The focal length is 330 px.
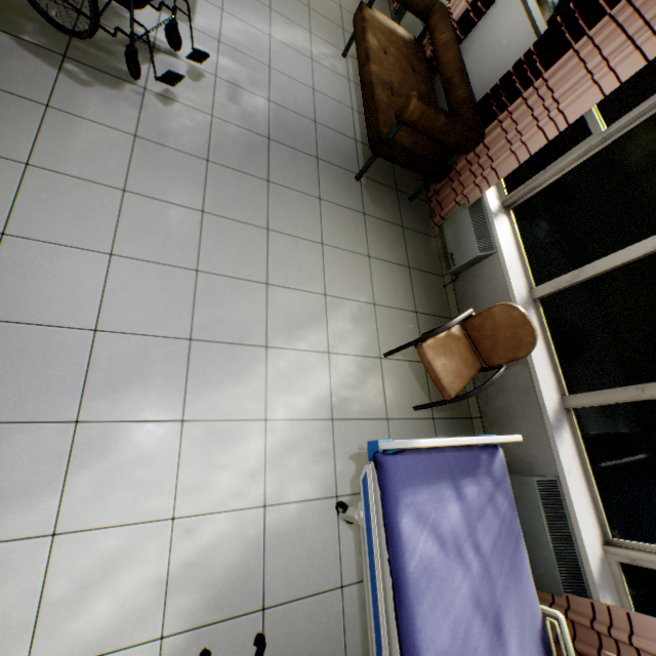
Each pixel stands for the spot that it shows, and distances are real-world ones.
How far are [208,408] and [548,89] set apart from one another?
3.54 metres

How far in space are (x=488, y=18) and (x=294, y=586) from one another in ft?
17.7

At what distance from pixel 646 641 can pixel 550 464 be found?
3.12ft

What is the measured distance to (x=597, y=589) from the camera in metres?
2.04

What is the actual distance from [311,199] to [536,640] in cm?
341

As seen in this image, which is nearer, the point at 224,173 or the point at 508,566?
the point at 508,566

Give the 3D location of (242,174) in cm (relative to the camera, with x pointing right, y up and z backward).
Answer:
(-71, 128, -273)

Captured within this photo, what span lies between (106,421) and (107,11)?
10.5 feet

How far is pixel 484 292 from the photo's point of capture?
3121 millimetres

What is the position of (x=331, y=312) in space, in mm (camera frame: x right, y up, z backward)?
(30, 131, -2697)

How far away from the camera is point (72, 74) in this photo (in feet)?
7.56

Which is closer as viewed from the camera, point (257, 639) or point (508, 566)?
point (257, 639)

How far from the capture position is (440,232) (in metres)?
3.55

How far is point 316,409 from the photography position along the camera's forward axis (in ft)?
7.69

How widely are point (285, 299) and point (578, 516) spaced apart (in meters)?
2.50

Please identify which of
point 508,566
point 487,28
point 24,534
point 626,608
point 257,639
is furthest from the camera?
point 487,28

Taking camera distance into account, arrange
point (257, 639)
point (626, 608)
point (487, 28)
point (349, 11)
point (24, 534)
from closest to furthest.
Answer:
1. point (24, 534)
2. point (257, 639)
3. point (626, 608)
4. point (487, 28)
5. point (349, 11)

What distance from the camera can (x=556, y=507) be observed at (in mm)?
2330

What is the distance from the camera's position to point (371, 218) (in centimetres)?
333

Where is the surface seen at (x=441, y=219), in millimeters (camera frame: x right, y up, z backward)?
(1219, 1164, -3529)

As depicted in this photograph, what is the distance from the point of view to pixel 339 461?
230 centimetres

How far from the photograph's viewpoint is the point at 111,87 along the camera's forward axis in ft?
7.93

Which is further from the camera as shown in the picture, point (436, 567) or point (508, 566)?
point (508, 566)
